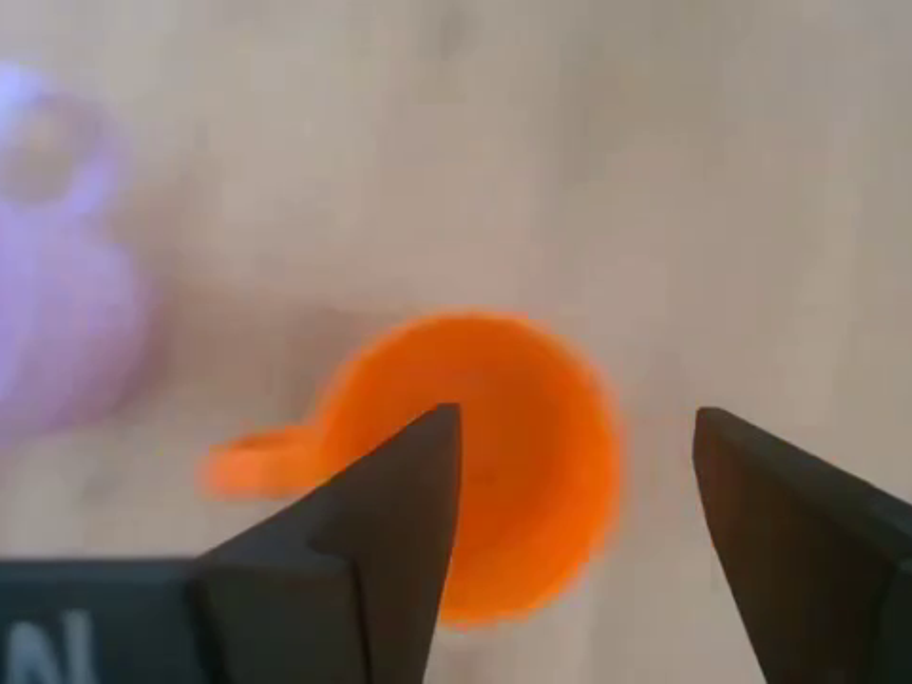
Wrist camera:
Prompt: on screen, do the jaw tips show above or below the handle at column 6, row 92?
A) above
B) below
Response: B)

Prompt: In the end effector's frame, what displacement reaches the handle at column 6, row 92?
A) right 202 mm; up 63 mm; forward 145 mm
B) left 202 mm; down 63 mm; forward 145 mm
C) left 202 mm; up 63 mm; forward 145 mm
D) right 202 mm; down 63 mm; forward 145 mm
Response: C)

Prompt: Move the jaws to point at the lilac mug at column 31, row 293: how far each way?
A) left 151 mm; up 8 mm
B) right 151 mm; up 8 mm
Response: A)

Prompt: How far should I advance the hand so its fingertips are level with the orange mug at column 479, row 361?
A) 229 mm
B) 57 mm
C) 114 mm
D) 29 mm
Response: B)

